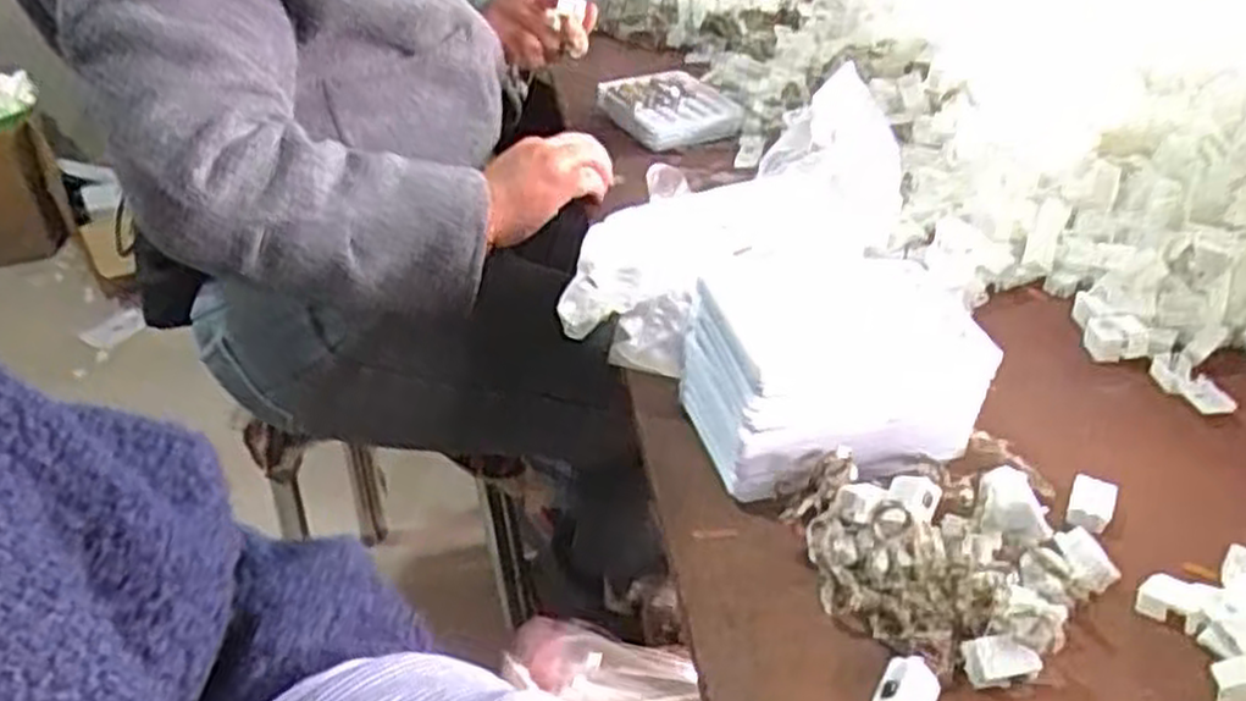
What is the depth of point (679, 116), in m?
0.913
